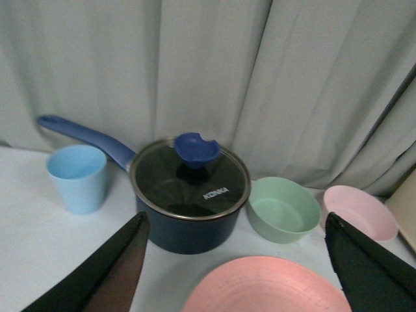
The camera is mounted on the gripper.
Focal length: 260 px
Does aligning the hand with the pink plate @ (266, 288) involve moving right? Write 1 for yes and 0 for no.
1
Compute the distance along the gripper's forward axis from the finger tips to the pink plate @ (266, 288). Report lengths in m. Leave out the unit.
0.125
